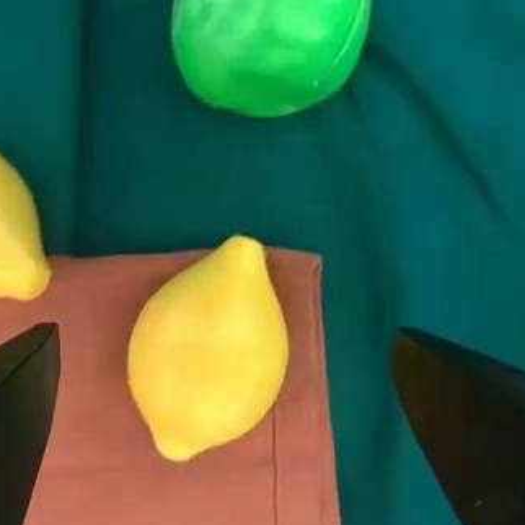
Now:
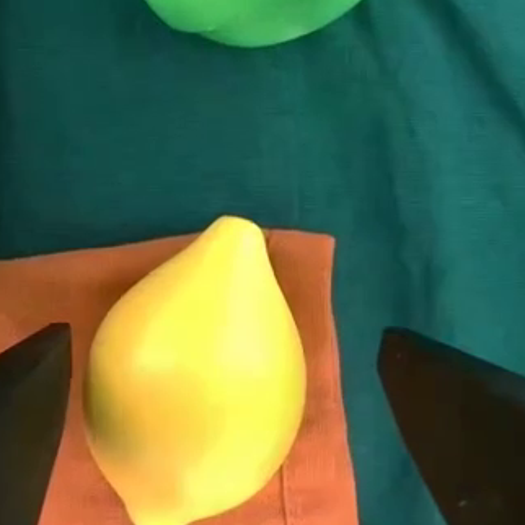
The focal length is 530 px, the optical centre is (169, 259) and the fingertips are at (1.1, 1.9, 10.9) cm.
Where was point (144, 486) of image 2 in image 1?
[167, 425]
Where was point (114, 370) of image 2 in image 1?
[150, 341]
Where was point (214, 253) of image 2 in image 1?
[225, 262]
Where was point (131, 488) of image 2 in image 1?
[158, 425]
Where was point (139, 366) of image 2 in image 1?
[168, 339]
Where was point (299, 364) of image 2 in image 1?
[284, 345]
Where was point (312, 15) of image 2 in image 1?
[302, 100]
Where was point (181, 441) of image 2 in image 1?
[196, 394]
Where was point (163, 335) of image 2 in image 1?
[186, 319]
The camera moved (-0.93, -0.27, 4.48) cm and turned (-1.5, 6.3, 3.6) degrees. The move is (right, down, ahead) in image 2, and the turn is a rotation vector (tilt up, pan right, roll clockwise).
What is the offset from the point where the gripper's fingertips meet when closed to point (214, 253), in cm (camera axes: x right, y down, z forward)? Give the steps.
In image 1: (225, 262)
Lens distortion: small
Corrected for the turn = (225, 262) rotated by (1.5, -6.3, -3.6) degrees = (166, 246)
Disparity in x = 166 - 214 = -48 px
Pixels from centre = 166 - 169 = -3 px
Depth = (focal length * move right - pixels from centre * move ahead) / disparity = (530 * (-0.93) - (-3) * 4.48) / (-48) = (-492.9 - (-13.44)) / (-48) = -479.46 / (-48) = 10.0 cm
Right of the camera = (x - centre x) * depth / focal length = (214 - 169) * 10.0 / 530 = 0.8 cm
Down from the camera = (y - centre y) * depth / focal length = (253 - 259) * 10.0 / 530 = -0.1 cm
Offset = (right, down, depth) - fingertips = (0.8, -0.1, 10.0) - (1.1, 1.9, 10.9) = (-0.3, -2.0, -0.9) cm
If I closed now, would that point be between the fingertips? no
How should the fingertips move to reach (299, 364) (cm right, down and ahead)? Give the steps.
In image 1: (284, 345)
Lens distortion: small
Corrected for the turn = (284, 345) rotated by (1.5, -6.3, -3.6) degrees = (228, 324)
Disparity in x = 228 - 299 = -71 px
Pixels from centre = 228 - 169 = 59 px
Depth = (focal length * move right - pixels from centre * move ahead) / disparity = (530 * (-0.93) - 59 * 4.48) / (-71) = (-492.9 - 264.32) / (-71) = -757.22 / (-71) = 10.7 cm
Right of the camera = (x - centre x) * depth / focal length = (299 - 169) * 10.7 / 530 = 2.6 cm
Down from the camera = (y - centre y) * depth / focal length = (364 - 259) * 10.7 / 530 = 2.1 cm
Offset = (right, down, depth) - fingertips = (2.6, 2.1, 10.7) - (1.1, 1.9, 10.9) = (1.5, 0.2, -0.2) cm
If I closed now, would that point be between the fingertips? yes
